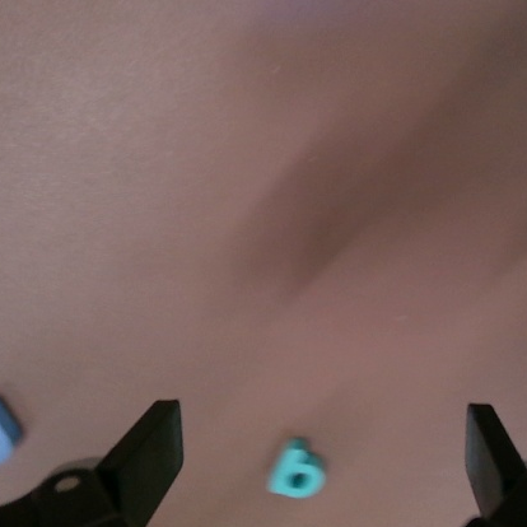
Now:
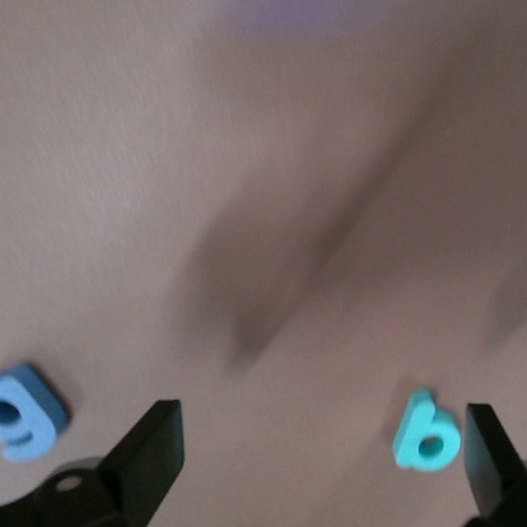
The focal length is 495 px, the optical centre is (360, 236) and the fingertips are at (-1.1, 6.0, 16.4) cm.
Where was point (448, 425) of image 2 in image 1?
[315, 466]
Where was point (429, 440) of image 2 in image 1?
[298, 475]
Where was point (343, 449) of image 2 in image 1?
[230, 475]
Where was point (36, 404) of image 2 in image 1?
out of view
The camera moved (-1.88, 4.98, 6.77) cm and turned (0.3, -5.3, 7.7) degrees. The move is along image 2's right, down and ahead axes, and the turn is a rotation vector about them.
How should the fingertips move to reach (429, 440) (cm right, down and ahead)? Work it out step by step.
Same point in image 1: (298, 475)
Lens distortion: small
Without the rotation = (298, 475) rotated by (-0.3, 5.3, -7.7) degrees = (376, 480)
Shift in x = 376 - 429 = -53 px
Pixels from centre = 376 - 360 = 16 px
Depth = (focal length × move right - pixels from centre × move ahead) / shift = (495 × (-1.88) - 16 × 6.77) / (-53) = (-930.6 - 108.32) / (-53) = -1038.92 / (-53) = 19.6 cm
Right of the camera = (x - centre x) × depth / focal length = (429 - 360) × 19.6 / 495 = 2.7 cm
Down from the camera = (y - centre y) × depth / focal length = (440 - 236) × 19.6 / 495 = 8.1 cm
Offset = (right, down, depth) - fingertips = (2.7, 8.1, 19.6) - (-1.1, 6.0, 16.4) = (3.8, 2.1, 3.2) cm
Would closing now pinch that exact spot? no
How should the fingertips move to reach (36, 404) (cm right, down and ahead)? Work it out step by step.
Same point in image 1: out of view, so can't triangulate
Depth by eye ≈ 17.1 cm
Right of the camera ≈ -11.4 cm
Down from the camera ≈ 5.9 cm
Offset = (right, down, depth) - fingertips = (-11.4, 5.9, 17.1) - (-1.1, 6.0, 16.4) = (-10.3, -0.1, 0.7) cm
Would closing now pinch that exact spot? no
